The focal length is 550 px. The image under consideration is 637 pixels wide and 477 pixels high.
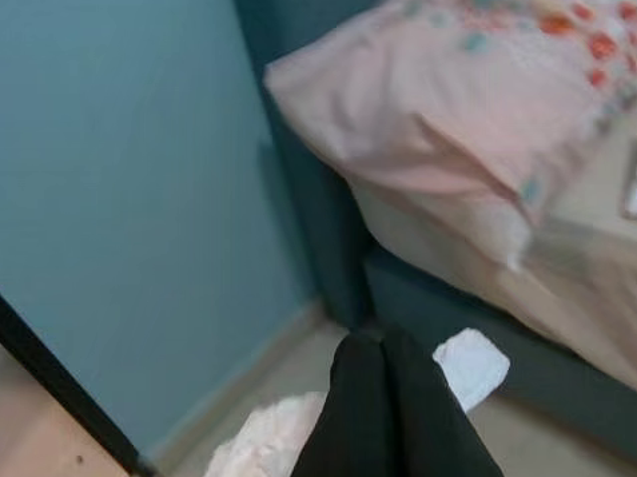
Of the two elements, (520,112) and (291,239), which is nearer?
(520,112)

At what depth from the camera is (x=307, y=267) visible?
98.9 cm

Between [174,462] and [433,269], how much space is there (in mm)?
543

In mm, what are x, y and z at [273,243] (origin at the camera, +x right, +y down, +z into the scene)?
(-75, 9, 910)

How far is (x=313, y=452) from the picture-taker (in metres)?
0.074

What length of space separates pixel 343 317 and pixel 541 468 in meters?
0.423

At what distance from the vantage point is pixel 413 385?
78 millimetres

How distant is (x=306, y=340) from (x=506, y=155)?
0.634 metres

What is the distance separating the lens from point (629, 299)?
55.2cm

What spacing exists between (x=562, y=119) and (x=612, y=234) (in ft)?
0.423

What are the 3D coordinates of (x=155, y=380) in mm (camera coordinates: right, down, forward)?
(-249, 217, 832)

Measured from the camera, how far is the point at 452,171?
1.772ft

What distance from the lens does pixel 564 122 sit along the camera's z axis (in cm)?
55.7

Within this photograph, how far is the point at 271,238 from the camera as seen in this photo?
35.53 inches

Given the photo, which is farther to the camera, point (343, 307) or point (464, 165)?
point (343, 307)

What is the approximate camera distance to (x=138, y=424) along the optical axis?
837 millimetres

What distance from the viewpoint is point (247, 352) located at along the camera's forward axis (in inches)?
37.60

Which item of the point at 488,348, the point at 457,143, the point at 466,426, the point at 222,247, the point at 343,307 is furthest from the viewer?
the point at 343,307

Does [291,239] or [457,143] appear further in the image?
[291,239]

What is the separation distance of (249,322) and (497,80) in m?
0.570

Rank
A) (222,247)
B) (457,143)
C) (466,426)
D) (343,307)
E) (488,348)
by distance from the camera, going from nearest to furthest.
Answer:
1. (466,426)
2. (488,348)
3. (457,143)
4. (222,247)
5. (343,307)

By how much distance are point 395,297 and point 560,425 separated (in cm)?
33.3

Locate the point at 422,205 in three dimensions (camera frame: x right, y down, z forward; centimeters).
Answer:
(11.4, -3.6, 58.9)
